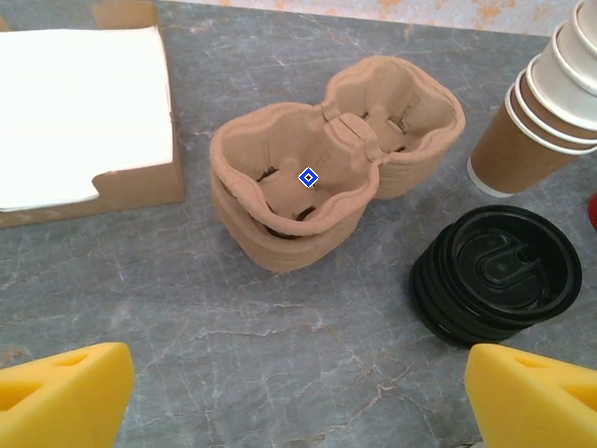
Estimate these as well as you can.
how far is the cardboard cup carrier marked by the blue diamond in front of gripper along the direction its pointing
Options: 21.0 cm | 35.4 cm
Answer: 21.0 cm
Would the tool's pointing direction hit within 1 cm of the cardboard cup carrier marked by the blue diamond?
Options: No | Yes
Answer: No
